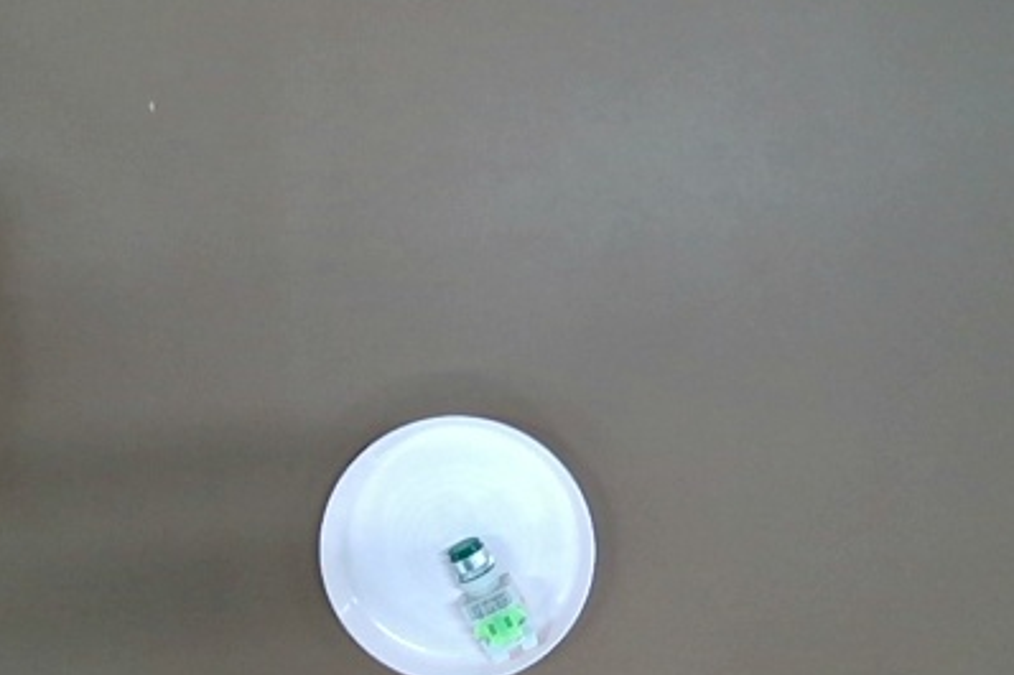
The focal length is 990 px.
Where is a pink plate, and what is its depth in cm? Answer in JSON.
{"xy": [396, 510], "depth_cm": 67.0}
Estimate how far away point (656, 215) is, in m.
0.655
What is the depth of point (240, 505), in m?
0.681
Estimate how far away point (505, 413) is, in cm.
67.0
